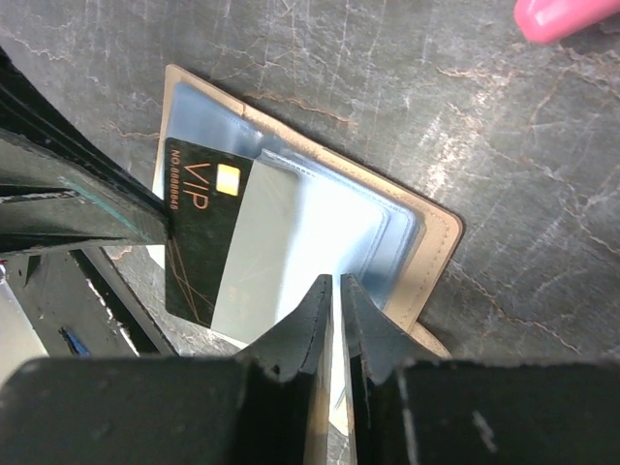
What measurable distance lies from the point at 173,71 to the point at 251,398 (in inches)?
8.10

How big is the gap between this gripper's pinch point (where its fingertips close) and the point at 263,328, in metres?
0.05

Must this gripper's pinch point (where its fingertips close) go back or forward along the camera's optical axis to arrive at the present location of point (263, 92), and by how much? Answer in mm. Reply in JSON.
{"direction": "forward", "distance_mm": 27}

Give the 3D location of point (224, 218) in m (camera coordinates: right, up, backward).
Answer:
(-0.033, 0.005, -0.167)

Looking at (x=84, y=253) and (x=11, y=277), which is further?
(x=11, y=277)

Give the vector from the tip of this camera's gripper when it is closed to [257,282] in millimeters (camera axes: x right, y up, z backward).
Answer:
(-31, -3, -25)

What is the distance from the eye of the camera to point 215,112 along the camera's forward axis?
189 millimetres

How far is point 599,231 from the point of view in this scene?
0.11m

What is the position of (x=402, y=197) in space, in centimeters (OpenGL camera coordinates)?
(3.2, 1.2, -14.1)

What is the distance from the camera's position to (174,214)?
172 mm

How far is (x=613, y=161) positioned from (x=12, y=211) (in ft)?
0.66

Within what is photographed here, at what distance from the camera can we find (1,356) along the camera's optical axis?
468 millimetres

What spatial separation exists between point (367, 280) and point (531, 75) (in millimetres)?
83

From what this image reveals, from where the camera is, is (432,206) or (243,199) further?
(243,199)

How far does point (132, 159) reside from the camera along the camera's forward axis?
0.25 meters

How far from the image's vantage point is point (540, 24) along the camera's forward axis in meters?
0.09

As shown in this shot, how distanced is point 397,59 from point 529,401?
0.13 metres

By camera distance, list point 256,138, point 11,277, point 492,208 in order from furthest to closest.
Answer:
point 11,277
point 256,138
point 492,208

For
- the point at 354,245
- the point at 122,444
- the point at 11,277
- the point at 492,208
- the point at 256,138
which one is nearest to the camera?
the point at 122,444

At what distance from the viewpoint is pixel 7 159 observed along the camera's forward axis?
15.4 cm

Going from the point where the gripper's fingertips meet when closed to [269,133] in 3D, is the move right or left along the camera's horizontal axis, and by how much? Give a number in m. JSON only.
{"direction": "left", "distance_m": 0.026}

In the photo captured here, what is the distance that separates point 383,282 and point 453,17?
0.09m

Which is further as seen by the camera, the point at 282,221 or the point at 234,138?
the point at 234,138

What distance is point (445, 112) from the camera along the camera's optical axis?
128 mm

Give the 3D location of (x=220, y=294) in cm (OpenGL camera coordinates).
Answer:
(-3.8, -2.6, -18.2)

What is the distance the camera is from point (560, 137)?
109 mm

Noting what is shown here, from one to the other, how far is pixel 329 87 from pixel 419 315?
89 mm
